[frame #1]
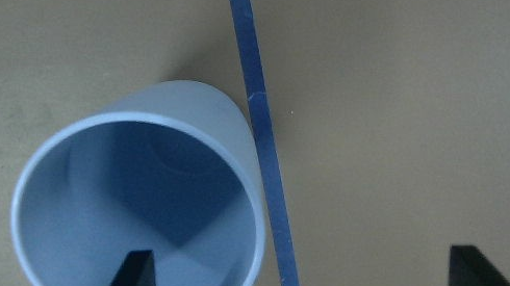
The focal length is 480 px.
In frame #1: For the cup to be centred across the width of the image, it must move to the right.
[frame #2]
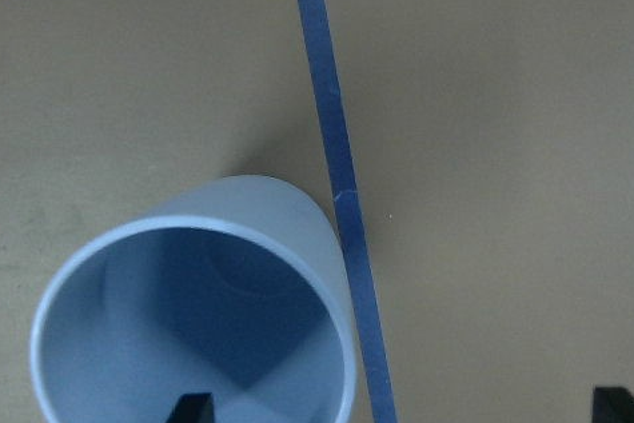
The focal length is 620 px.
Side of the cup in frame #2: left.
